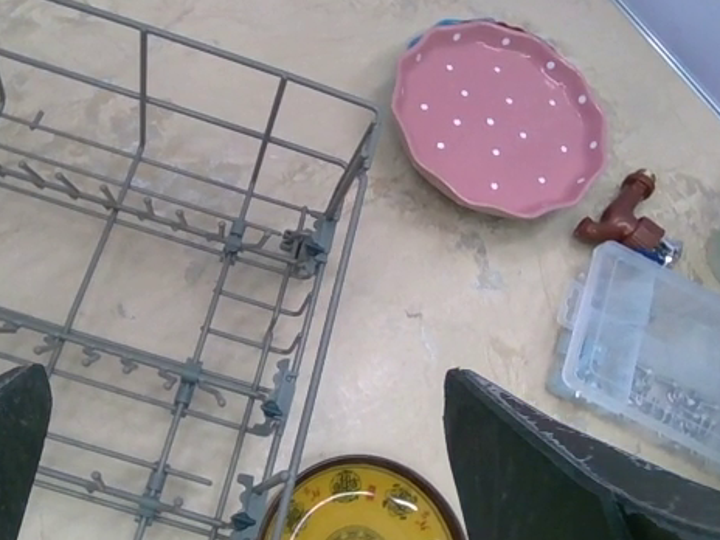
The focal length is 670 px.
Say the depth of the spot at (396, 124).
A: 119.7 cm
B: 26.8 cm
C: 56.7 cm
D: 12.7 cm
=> C
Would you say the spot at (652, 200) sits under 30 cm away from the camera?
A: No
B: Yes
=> A
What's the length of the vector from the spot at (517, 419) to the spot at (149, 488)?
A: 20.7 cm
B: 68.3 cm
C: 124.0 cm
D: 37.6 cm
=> D
